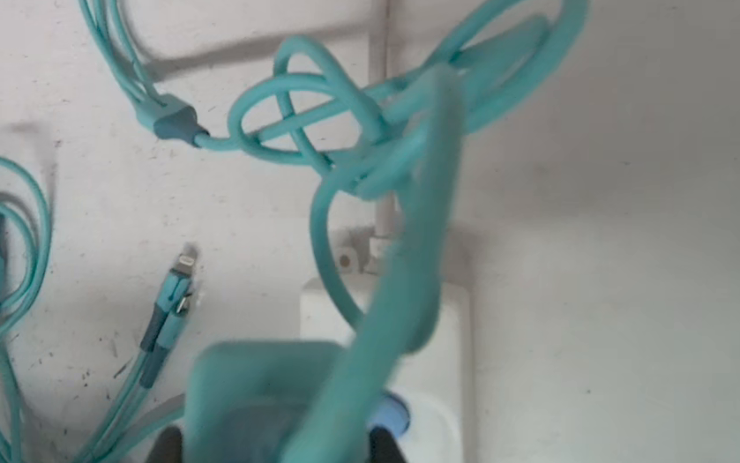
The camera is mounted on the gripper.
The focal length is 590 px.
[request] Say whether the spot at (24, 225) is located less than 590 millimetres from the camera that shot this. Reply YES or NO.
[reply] YES.
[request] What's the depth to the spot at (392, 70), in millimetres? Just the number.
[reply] 218
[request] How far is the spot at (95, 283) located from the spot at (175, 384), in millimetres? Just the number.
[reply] 53
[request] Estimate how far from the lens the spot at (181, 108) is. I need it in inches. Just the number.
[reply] 9.1
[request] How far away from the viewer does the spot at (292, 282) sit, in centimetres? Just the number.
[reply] 22.6
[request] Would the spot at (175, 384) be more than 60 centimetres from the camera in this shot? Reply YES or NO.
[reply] NO.
